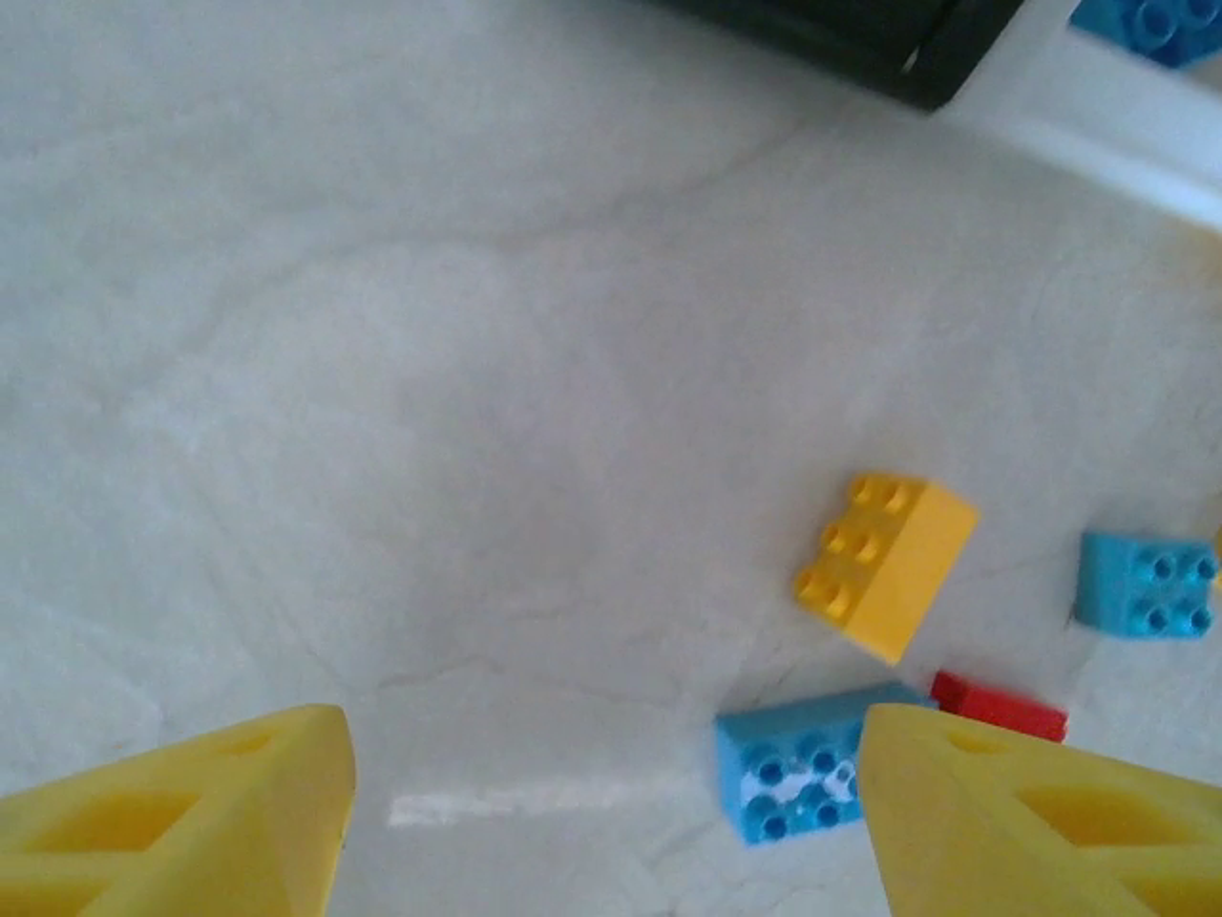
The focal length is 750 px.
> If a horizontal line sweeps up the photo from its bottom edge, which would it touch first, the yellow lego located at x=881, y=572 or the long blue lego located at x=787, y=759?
the long blue lego
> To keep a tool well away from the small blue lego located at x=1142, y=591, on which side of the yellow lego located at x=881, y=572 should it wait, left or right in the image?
left
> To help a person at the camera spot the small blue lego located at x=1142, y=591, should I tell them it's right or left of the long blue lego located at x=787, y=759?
right
